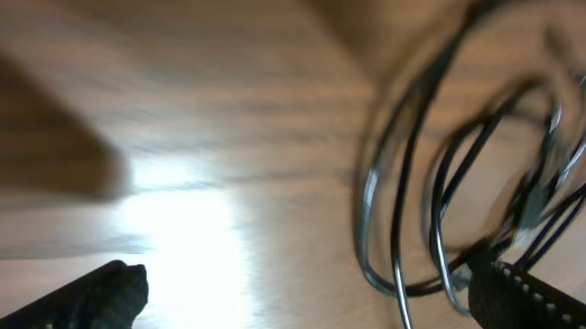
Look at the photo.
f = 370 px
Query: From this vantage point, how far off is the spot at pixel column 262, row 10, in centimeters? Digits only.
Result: 10.7
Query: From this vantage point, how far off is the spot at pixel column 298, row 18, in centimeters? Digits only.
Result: 11.3
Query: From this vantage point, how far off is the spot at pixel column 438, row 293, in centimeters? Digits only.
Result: 22.6
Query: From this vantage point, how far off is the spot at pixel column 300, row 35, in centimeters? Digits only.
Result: 11.5
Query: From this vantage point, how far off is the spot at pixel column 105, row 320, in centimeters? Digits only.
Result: 8.8
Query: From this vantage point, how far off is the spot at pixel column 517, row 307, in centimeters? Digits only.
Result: 8.0
